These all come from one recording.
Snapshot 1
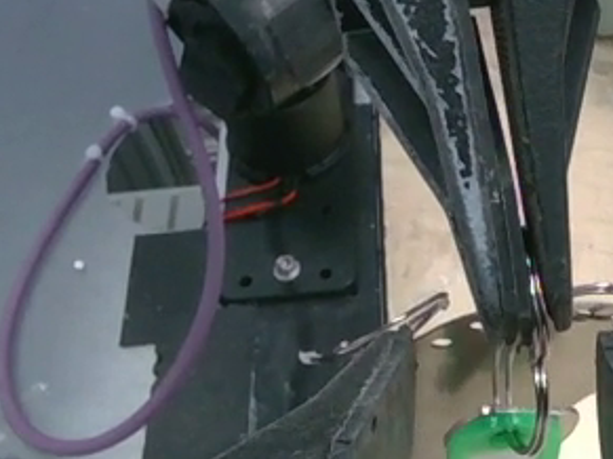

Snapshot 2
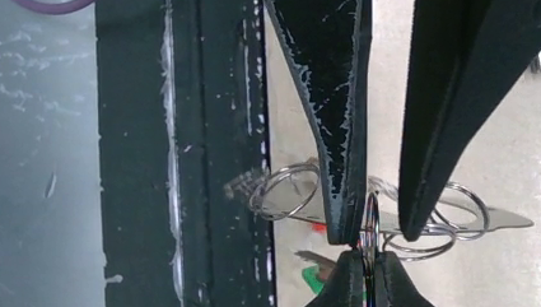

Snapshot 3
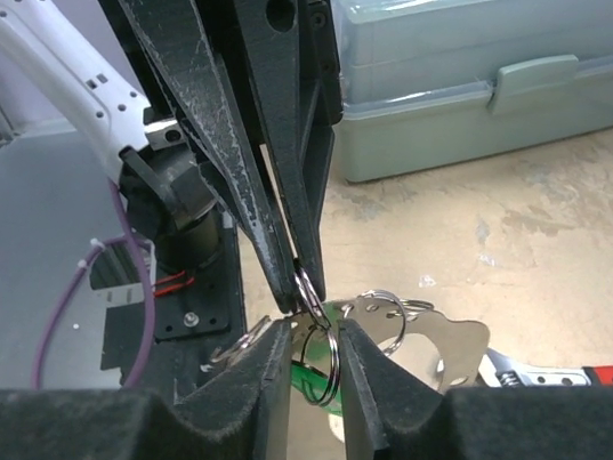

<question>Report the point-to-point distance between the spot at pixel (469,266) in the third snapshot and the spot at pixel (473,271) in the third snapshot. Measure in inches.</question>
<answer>0.3 inches</answer>
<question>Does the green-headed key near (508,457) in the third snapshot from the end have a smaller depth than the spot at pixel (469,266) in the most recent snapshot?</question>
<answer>Yep</answer>
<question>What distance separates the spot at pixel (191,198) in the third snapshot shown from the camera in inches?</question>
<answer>16.3 inches</answer>
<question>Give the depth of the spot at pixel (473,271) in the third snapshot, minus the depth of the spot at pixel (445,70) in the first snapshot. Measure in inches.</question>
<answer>14.1 inches</answer>
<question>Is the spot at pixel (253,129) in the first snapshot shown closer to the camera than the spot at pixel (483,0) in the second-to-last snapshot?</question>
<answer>Nope</answer>
